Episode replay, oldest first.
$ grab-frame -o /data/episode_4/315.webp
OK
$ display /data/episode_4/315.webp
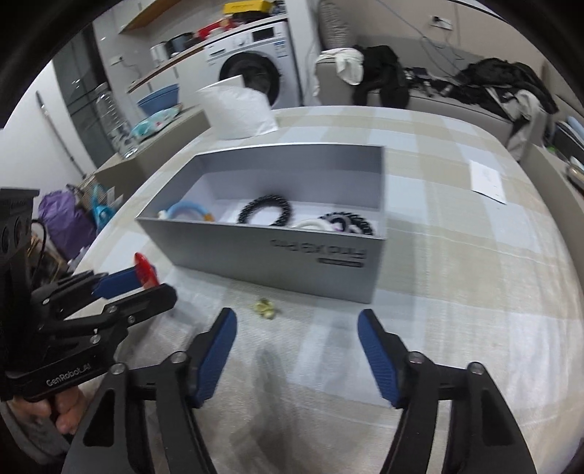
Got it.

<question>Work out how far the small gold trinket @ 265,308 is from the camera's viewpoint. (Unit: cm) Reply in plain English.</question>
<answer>14.4 cm from the camera.</answer>
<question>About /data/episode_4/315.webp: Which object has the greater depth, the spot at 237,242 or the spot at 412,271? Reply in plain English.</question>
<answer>The spot at 412,271 sits farther back.</answer>
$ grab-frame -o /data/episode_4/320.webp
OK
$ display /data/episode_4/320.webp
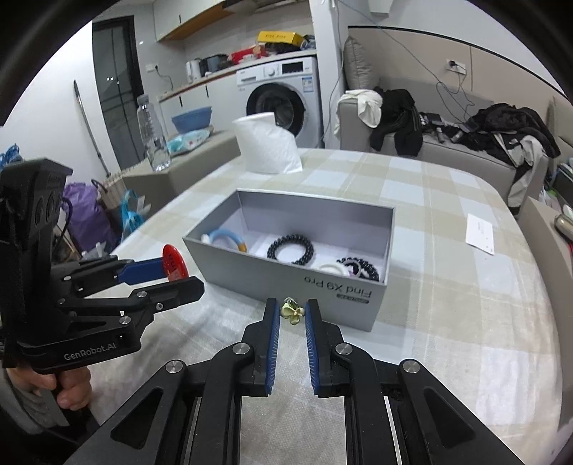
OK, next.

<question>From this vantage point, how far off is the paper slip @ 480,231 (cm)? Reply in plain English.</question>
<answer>Its depth is about 23.8 cm.</answer>
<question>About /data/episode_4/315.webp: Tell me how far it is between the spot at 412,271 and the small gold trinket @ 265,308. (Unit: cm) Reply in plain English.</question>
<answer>approx 10.8 cm</answer>
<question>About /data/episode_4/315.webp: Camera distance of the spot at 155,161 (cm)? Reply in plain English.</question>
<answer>Maybe 41.1 cm.</answer>
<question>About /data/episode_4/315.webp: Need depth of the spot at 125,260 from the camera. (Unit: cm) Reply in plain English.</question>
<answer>Around 21.3 cm.</answer>
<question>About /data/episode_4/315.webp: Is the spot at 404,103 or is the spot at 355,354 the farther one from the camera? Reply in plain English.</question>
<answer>Probably the spot at 404,103.</answer>
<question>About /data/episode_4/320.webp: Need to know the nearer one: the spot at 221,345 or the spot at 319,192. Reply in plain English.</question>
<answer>The spot at 221,345, by the look of it.</answer>
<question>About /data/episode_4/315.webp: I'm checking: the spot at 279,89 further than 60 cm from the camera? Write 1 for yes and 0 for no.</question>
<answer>1</answer>
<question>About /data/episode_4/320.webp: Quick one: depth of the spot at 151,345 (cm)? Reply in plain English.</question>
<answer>Looks like 17.1 cm.</answer>
